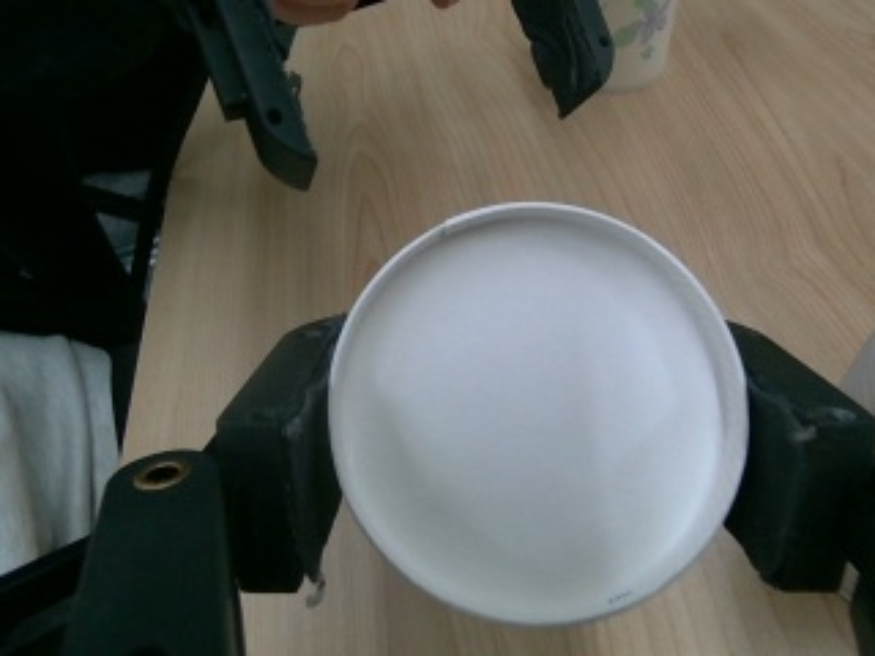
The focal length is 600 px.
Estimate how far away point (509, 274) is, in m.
0.080
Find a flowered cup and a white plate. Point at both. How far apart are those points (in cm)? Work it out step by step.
Flowered cup: pixel (649, 28), depth: about 30.1 cm
White plate: pixel (540, 405), depth: about 7.7 cm
Offset across the image: about 18.2 cm
Depth offset = 30.1 - 7.7 = 22.4 cm
Distance = sqrt(offset across the image^2 + depth offset^2) = sqrt(18.2^2 + 22.4^2) = 28.9 cm
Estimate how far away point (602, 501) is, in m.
0.075
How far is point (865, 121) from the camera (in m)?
0.282
